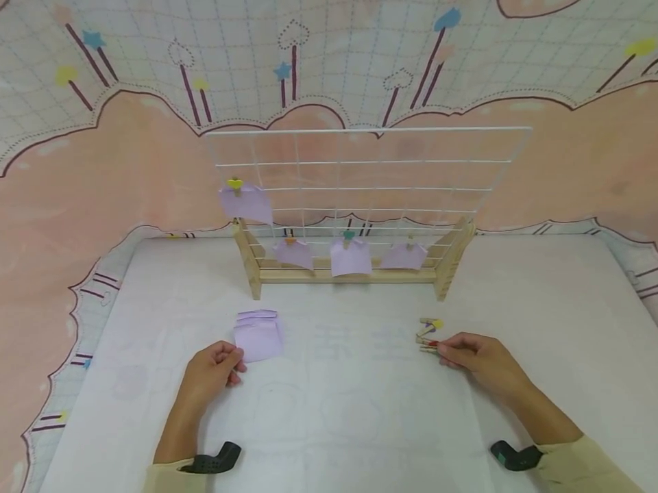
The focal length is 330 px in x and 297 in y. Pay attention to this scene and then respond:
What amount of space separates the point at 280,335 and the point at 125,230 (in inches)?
14.81

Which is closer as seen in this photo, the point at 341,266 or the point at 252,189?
the point at 252,189

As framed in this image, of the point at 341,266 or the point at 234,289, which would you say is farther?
the point at 234,289

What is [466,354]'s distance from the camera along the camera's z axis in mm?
539

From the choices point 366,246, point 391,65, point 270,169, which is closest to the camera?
point 391,65

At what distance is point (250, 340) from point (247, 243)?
0.19 metres

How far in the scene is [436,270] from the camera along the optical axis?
25.15 inches

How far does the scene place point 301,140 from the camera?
1.448 feet

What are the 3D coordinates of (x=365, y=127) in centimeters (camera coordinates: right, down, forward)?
(4.7, -17.0, 43.0)

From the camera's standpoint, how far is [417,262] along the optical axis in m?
0.60

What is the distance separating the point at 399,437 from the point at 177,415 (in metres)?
0.33

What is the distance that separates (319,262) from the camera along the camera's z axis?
0.58 metres

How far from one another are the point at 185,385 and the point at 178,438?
0.07 metres

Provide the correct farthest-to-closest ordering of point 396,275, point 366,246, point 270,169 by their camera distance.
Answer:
point 396,275, point 366,246, point 270,169

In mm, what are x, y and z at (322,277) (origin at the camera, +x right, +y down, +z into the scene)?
(-13, 68, 642)

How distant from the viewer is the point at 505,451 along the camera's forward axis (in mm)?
471

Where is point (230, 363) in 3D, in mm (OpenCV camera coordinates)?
(-160, 209, 520)

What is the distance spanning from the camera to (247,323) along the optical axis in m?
0.59

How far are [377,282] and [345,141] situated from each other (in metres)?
0.32

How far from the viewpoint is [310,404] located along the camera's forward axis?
0.53 m

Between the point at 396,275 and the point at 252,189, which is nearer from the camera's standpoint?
the point at 252,189

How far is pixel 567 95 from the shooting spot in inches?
15.98

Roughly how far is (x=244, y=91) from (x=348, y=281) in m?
0.42
